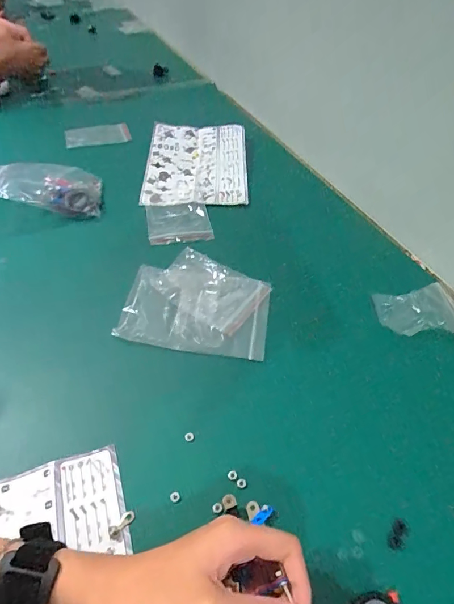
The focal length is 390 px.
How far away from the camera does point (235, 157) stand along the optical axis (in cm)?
68.4

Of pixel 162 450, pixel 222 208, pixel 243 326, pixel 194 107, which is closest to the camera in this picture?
pixel 243 326

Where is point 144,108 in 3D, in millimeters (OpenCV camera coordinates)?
(-211, -495, 1008)

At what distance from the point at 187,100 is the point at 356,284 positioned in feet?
2.633

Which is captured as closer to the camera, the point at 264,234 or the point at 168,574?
the point at 168,574

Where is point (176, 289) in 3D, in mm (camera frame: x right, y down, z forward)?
(-59, -14, 465)

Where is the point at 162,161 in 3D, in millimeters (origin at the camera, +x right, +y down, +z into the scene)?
(-111, -241, 676)

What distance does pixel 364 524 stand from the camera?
0.453 m

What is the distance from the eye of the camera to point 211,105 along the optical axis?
3.714 ft

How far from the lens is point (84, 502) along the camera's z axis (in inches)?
12.62

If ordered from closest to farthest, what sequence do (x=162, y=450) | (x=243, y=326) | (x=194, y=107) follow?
(x=243, y=326) < (x=162, y=450) < (x=194, y=107)

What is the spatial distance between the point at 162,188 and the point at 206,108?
61.6 cm

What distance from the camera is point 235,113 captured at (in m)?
1.173

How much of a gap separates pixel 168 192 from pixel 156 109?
0.533 m

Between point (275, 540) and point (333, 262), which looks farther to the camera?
point (333, 262)

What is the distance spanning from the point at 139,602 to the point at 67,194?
521 mm

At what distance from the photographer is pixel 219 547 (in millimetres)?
239

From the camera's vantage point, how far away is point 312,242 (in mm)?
550

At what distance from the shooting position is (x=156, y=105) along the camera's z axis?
1.018 metres

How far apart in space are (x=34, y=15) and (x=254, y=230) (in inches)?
61.52

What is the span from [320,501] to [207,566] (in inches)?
11.45

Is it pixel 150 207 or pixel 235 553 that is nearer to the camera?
pixel 235 553

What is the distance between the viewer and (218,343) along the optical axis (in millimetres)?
424
